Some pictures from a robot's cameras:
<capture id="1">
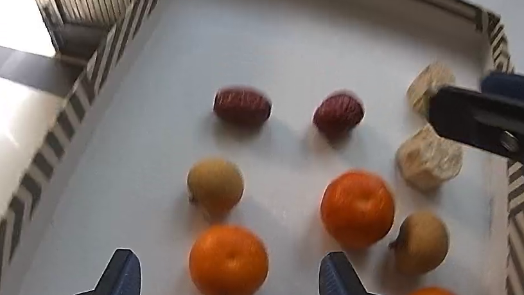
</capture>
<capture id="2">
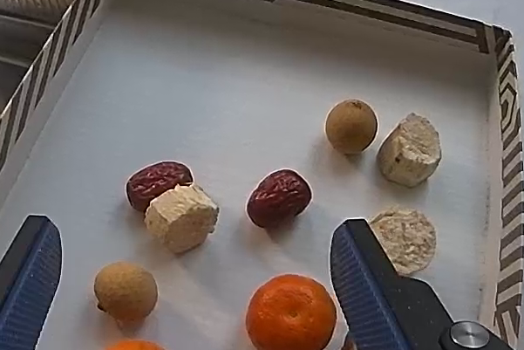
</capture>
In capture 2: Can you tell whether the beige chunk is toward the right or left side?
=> Left.
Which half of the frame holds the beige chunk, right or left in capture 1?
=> Right.
